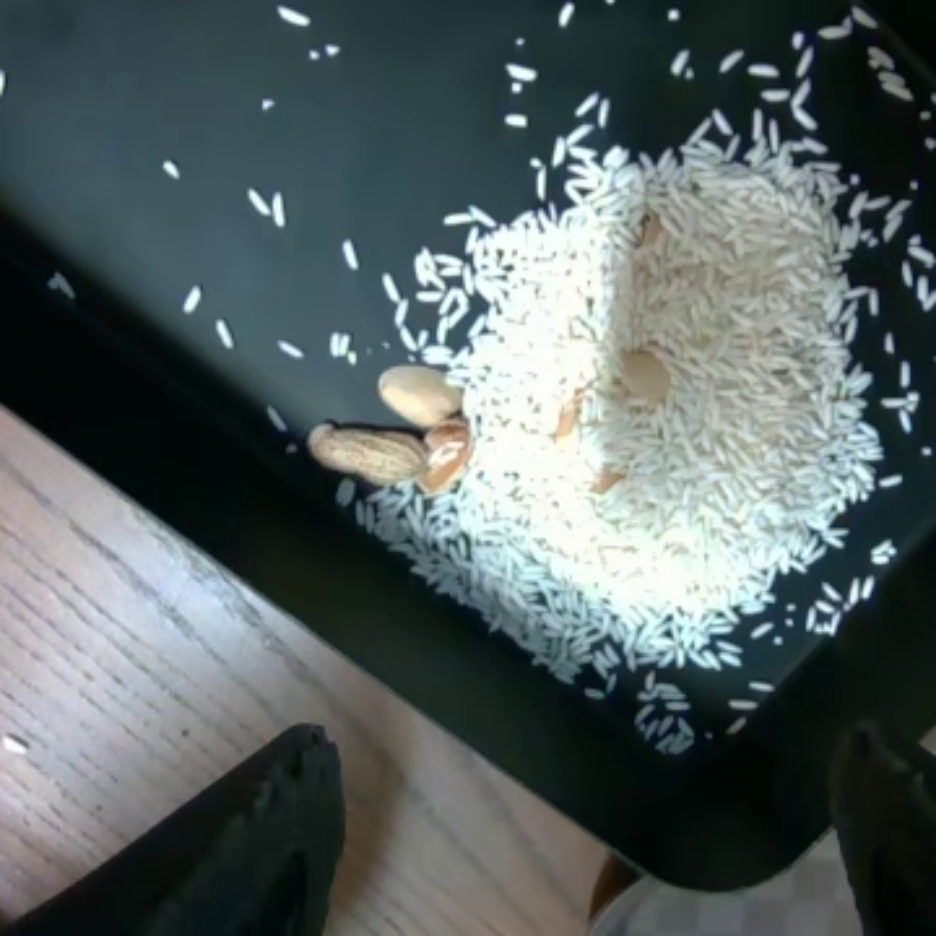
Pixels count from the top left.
How should I move — left/right, up/down — so the gripper aims at the black tray located at (84,157)? Give it in cm. Just the number. Count right and down as positive.
Answer:
[-11, -5]
What forward advance puts the fingertips level with the black tray located at (84,157)? Give it in cm. Just the number.
Answer:
13
